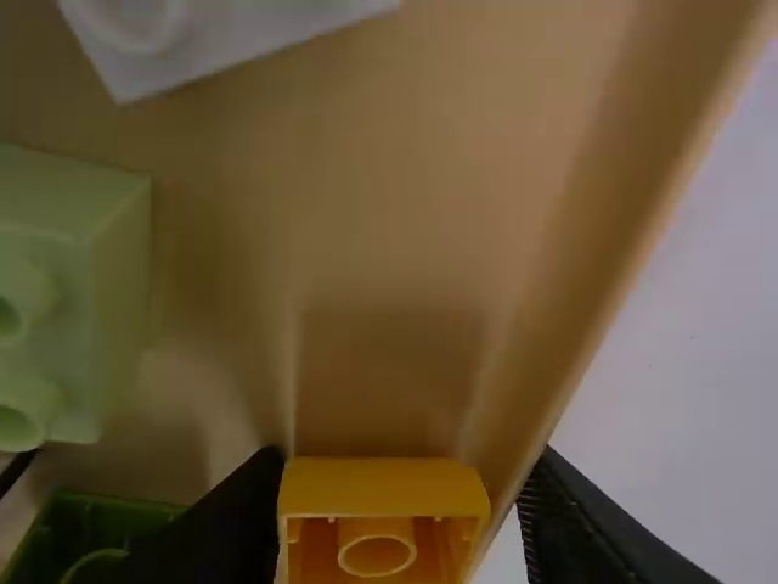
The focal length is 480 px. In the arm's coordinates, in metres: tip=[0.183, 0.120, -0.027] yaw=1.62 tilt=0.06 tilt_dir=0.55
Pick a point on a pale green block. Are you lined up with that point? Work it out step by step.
Pale green block: pixel (86, 292)
Spot straight below the gripper: (401, 469)
Gap right in the image: about -0.032 m
Gap up in the image: about 0.054 m
Image right, in the arm's axes = (cos(yaw), sin(yaw)) = (cos(1.62), sin(1.62)) = (-0.049, 0.999)
Image up, in the arm's axes = (-sin(yaw), cos(yaw)) = (-0.999, -0.049)
Move = gap right * image right + gap up * image up = -0.032 * (-0.049, 0.999) + 0.054 * (-0.999, -0.049) = (-0.052, -0.035) m
Goal = tip + move = (0.183, 0.120) + (-0.052, -0.035) = (0.131, 0.085) m
Length of the move = sqrt((-0.052)^2 + (-0.035)^2) = 0.063 m
Lined up (within 0.02 m)? 0.063 >= 0.02, so no
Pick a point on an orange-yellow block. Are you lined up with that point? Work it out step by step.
Orange-yellow block: pixel (383, 487)
Spot straight below the gripper: (401, 469)
Gap right in the image: about -0.003 m
Gap up in the image: about 0.016 m (as if seen from straight overhead; perspective puts the point's pixel below the landing spot)
Image right, in the arm's axes = (cos(yaw), sin(yaw)) = (cos(1.62), sin(1.62)) = (-0.049, 0.999)
Image up, in the arm's axes = (-sin(yaw), cos(yaw)) = (-0.999, -0.049)
Move = gap right * image right + gap up * image up = -0.003 * (-0.049, 0.999) + 0.016 * (-0.999, -0.049) = (-0.016, -0.004) m
Goal = tip + move = (0.183, 0.120) + (-0.016, -0.004) = (0.167, 0.116) m
Length of the move = sqrt((-0.016)^2 + (-0.004)^2) = 0.016 m
Lined up (within 0.02 m)? 0.016 < 0.02, so yes
